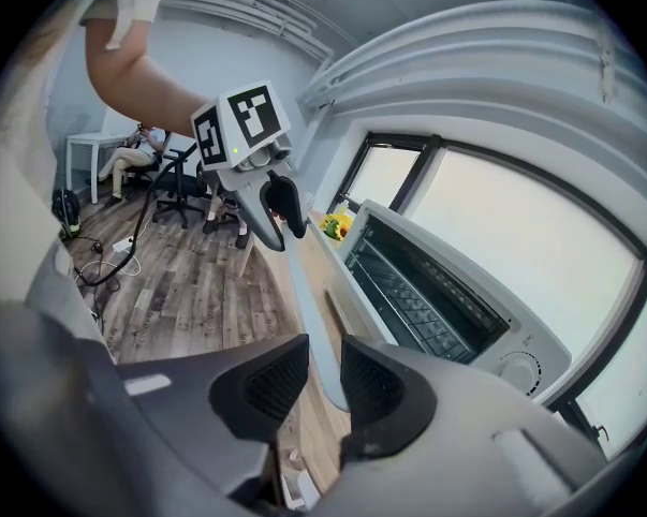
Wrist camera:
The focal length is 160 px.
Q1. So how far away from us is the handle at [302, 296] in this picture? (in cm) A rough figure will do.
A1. 15 cm

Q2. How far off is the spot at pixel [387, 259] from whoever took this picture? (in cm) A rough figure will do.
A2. 31 cm

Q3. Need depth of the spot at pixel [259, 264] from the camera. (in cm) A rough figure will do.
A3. 159 cm

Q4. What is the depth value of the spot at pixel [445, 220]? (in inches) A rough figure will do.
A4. 38 in

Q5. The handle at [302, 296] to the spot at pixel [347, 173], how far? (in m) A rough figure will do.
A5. 2.06 m

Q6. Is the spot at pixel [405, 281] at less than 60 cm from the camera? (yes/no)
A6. yes

